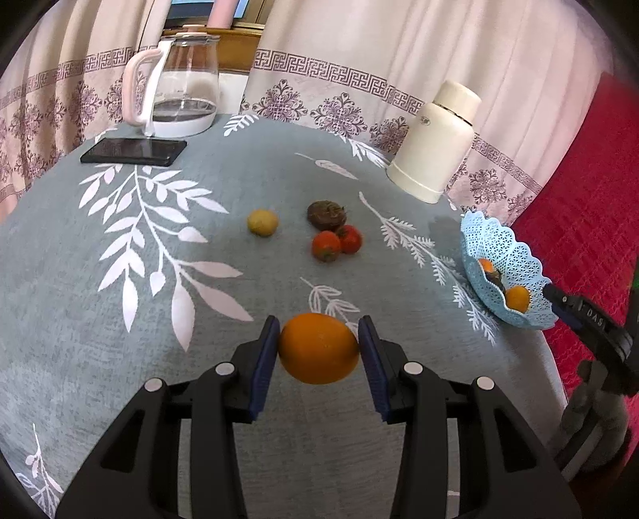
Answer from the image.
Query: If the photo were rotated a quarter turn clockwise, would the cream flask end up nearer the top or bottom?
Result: bottom
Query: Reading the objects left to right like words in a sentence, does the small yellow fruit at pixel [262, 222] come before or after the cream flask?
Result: before
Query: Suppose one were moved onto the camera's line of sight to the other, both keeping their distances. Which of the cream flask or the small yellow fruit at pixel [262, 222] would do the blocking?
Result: the small yellow fruit
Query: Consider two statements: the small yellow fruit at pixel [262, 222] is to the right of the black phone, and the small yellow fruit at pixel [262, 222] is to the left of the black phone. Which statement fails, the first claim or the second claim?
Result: the second claim
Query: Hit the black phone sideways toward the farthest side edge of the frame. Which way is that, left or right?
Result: right
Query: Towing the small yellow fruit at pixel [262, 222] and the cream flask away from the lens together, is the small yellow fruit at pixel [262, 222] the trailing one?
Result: yes
